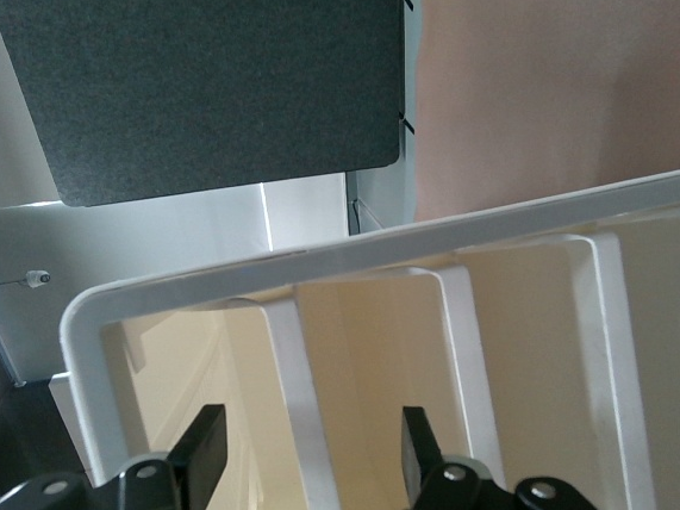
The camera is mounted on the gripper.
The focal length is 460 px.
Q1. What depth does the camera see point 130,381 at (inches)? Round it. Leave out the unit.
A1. 6

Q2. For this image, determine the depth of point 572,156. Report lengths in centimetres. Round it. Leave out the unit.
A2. 33

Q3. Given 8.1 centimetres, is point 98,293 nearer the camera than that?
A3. no

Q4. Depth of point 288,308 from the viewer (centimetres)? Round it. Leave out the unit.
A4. 16

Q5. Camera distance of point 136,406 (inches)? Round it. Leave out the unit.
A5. 7

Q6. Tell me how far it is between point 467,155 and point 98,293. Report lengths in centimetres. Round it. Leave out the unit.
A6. 42

